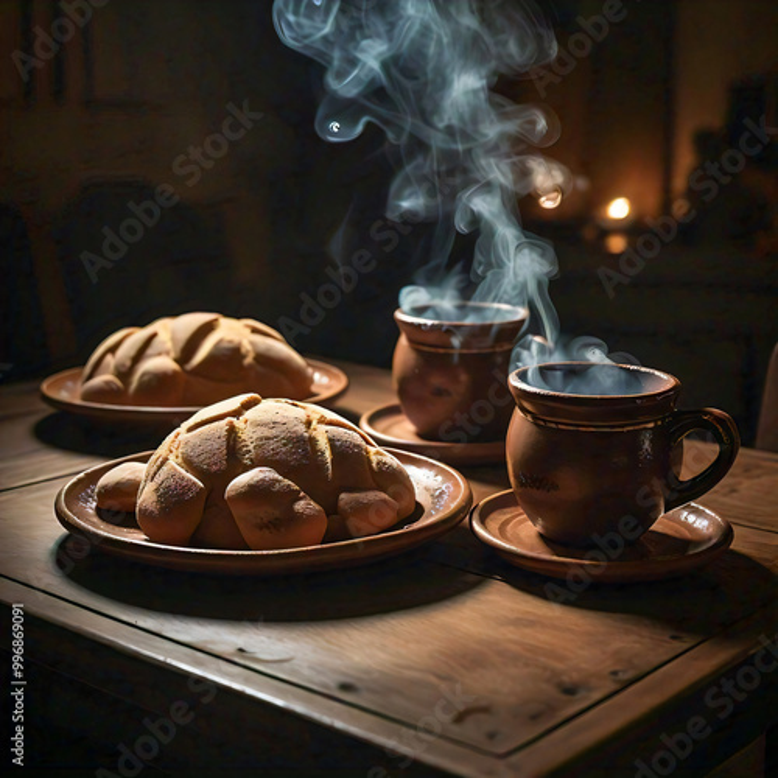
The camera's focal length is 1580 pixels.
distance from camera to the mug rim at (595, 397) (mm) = 808
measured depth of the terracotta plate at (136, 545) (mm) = 799
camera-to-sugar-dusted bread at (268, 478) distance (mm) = 807
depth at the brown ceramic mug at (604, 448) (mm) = 814
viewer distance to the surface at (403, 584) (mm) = 813
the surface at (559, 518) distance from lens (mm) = 831
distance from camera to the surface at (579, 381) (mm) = 883
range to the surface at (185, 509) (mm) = 809
